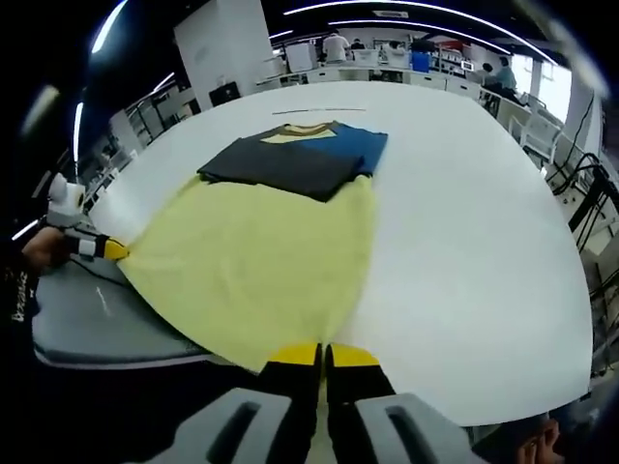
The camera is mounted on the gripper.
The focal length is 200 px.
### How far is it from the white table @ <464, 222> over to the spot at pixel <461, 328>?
Somewhere around 11.4 cm.

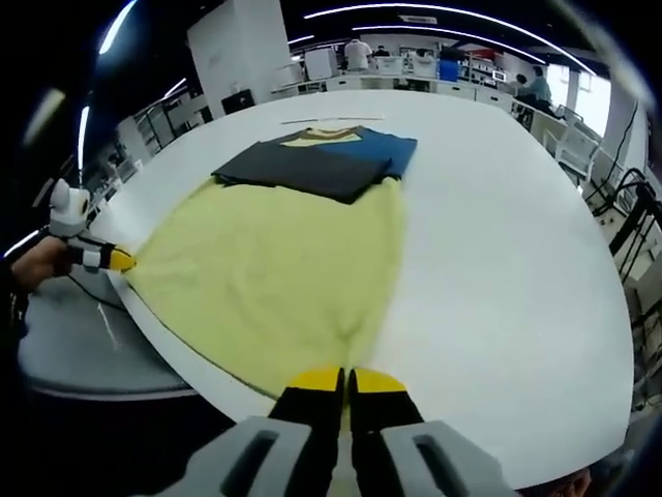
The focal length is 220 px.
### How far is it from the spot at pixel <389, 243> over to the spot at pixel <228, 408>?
Somewhere around 18.5 cm.

